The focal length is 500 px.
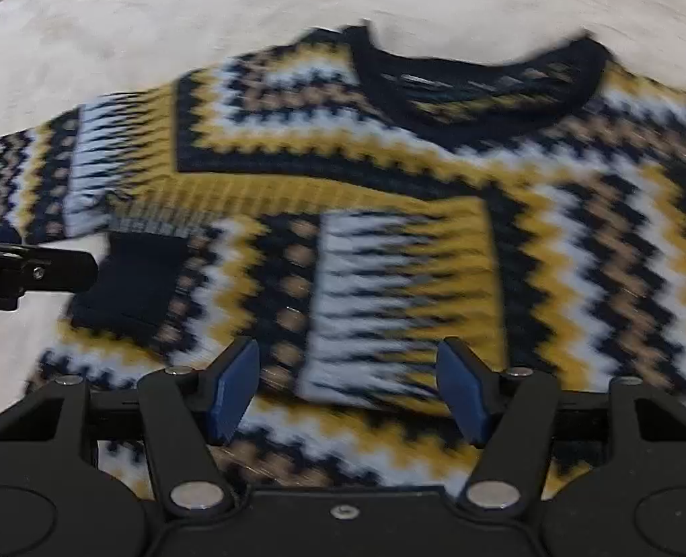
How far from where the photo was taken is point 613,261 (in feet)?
0.664

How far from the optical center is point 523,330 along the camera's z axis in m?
0.200

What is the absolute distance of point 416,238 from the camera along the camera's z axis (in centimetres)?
23.7

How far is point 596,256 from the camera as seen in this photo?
205 millimetres

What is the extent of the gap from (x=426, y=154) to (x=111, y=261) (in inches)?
7.64

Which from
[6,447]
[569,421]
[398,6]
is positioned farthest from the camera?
[398,6]

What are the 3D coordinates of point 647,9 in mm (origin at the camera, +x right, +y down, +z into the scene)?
(232, -199, 285)

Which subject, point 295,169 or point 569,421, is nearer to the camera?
point 569,421

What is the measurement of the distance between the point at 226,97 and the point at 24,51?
1.194 ft

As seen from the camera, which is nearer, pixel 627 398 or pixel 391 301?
pixel 627 398

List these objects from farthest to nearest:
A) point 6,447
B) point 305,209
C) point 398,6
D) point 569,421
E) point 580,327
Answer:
point 398,6 → point 305,209 → point 580,327 → point 569,421 → point 6,447

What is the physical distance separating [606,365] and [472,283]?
2.77 inches

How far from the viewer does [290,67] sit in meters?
0.330

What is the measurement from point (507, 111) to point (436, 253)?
106 mm

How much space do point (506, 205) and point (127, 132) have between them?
0.269m

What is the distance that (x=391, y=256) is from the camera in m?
0.235

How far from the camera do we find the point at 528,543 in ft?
0.163

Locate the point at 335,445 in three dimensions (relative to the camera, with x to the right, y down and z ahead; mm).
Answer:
(-3, 67, 194)

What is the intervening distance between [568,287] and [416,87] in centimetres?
16.7

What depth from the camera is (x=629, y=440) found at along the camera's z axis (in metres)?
0.067

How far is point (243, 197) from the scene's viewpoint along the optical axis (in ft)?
0.911

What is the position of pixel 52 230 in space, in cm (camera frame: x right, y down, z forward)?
(-20.4, -3.0, 30.7)

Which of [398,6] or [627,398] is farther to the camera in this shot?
[398,6]
